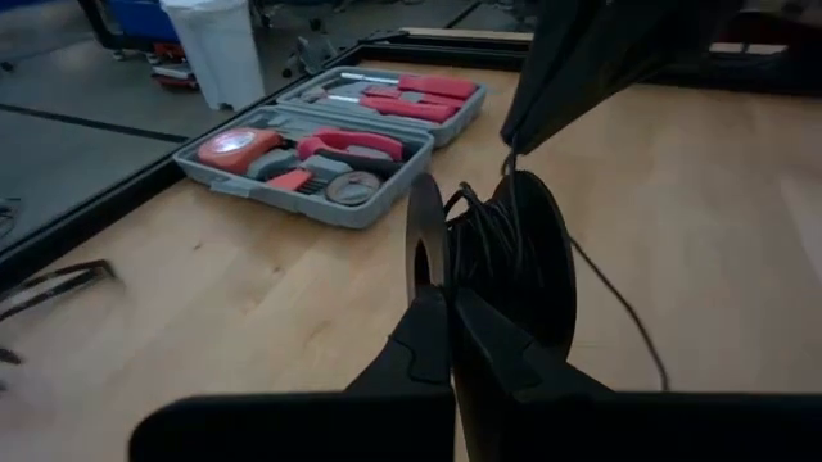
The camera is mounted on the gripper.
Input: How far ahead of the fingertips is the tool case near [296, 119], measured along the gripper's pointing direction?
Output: About 0.325 m along the axis.
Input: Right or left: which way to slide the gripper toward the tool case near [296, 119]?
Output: Hmm, left.
